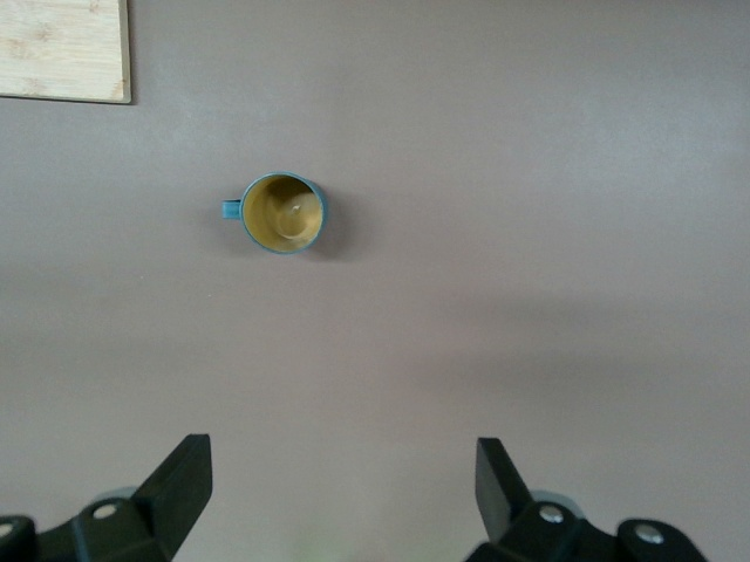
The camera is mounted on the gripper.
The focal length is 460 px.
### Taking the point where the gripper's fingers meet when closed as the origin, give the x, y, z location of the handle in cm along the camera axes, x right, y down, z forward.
(-13.9, -13.6, 29.6)

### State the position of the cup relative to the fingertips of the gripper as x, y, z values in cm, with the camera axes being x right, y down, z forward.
(-10.3, -15.0, 38.0)

